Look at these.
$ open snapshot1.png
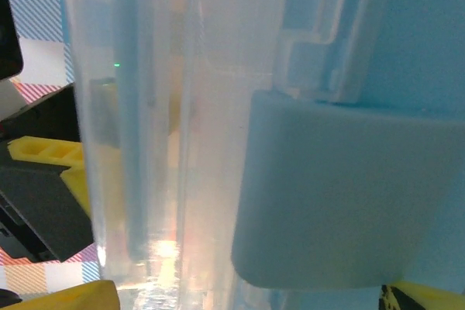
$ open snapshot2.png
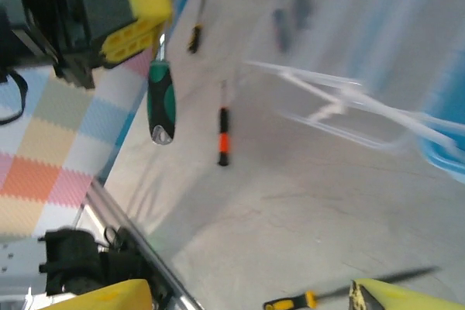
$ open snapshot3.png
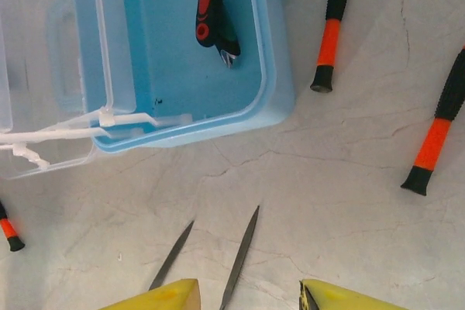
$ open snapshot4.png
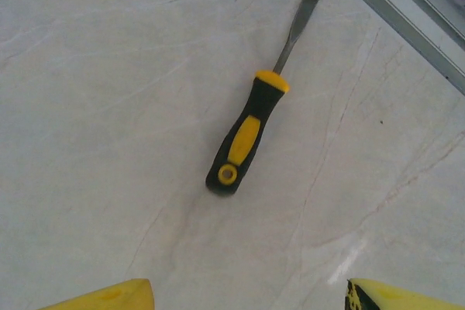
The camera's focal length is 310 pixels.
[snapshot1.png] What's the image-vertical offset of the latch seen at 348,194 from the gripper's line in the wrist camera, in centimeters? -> 3.7 cm up
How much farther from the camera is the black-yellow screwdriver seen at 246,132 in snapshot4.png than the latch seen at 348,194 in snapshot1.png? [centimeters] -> 6.2 cm
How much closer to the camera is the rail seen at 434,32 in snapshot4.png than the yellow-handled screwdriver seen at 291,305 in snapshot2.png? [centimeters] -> 15.3 cm
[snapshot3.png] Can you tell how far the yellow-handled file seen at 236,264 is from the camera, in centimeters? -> 26.3 cm
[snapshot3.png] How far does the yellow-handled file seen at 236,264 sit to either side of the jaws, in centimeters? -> 0.9 cm left
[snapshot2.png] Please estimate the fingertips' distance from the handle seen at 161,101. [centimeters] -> 18.6 cm
